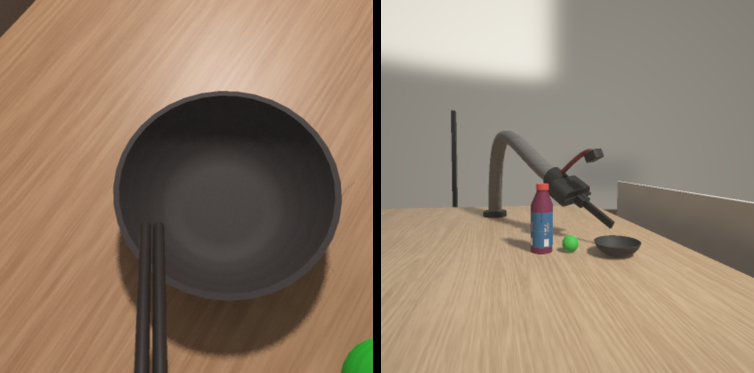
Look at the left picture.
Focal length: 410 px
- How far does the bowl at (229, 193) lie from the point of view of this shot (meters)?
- around 0.227 meters
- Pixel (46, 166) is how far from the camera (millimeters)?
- around 243 millimeters
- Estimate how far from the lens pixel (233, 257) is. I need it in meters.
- around 0.212 meters
